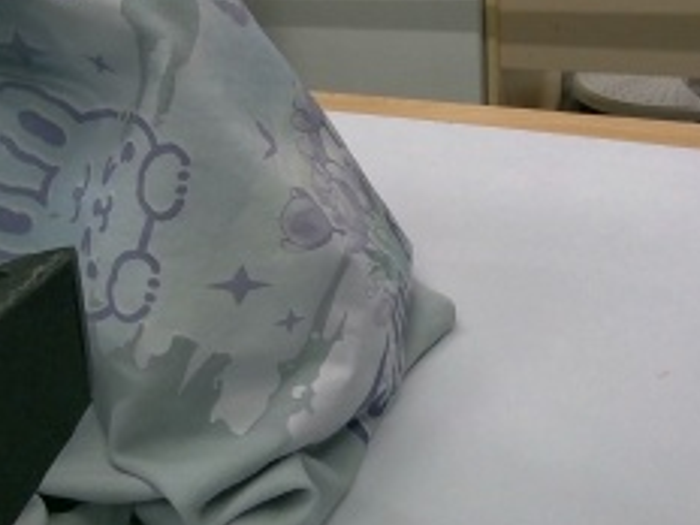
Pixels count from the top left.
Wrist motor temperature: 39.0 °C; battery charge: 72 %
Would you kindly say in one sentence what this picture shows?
The picture shows a soft, printed piece of fabric draped in folds on a white tabletop, with a dark object at the left edge.
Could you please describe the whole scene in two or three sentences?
A pale grey-green fabric item with purple cartoon animal and star prints is bunched up over a white surface with a wooden edge. A dark, angular object juts in at the lower left. In the background, there are pale and beige surfaces and part of a light rounded object.
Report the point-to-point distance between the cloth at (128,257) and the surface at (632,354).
~19.9 cm
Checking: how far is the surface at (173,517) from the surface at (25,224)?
~9.4 cm
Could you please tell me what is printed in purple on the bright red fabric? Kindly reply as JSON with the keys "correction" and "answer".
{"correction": "The fabric is pale grey-green, not bright red.", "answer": "It has purple cartoon animal and star shapes printed on it."}
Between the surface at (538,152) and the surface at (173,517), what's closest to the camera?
the surface at (173,517)
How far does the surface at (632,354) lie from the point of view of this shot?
~26.8 cm
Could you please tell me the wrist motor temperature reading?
The wrist motor temperature is 39.0 °C.
